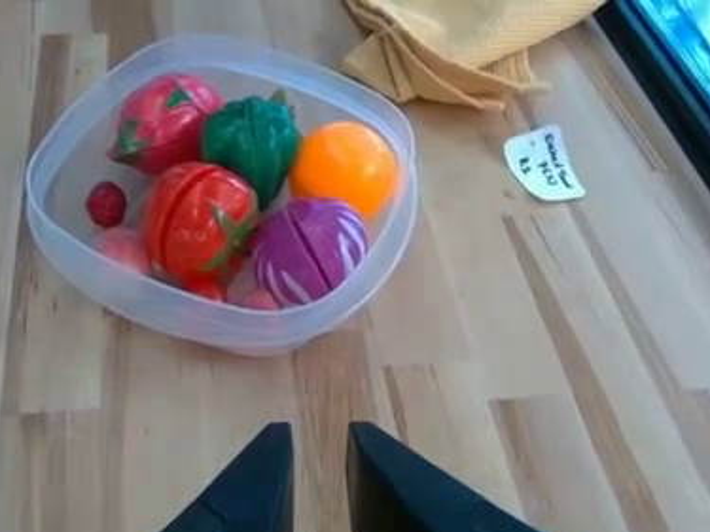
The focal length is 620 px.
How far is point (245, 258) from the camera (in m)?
0.305
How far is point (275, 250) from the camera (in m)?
0.283
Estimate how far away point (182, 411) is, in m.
0.278
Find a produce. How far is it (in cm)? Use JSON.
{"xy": [167, 110], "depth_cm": 30.7}
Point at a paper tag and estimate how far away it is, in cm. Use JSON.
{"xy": [536, 158], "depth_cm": 38.5}
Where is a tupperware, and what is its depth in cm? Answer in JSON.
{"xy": [243, 332], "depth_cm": 28.1}
